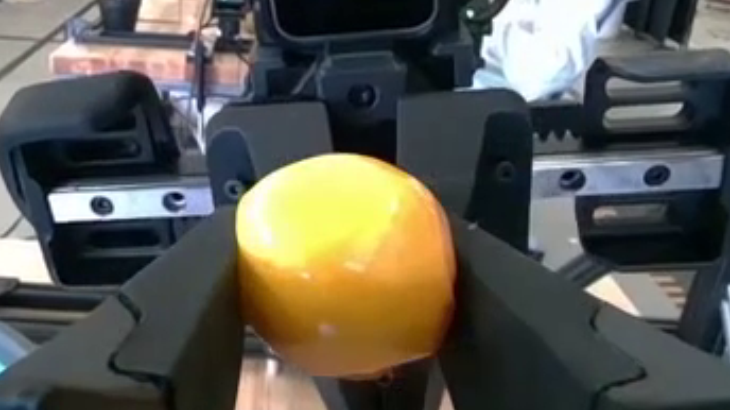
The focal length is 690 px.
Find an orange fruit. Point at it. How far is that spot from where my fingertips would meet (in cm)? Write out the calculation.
Where the fingertips would meet: at (339, 255), depth: about 11.0 cm
Orange fruit: at (346, 264), depth: about 8.4 cm
Forward = object depth - fingertip depth = 8.4 - 11.0 = -2.6 cm
Right of the fingertips: about -0.1 cm
Down from the fingertips: about -0.3 cm
Straight-line distance = sqrt(forward^2 + right^2 + down^2) = sqrt((-2.6)^2 + (-0.1)^2 + (-0.3)^2) = 2.6 cm
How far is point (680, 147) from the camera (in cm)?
17.0
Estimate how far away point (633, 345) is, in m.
0.065
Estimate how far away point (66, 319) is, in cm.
67.8
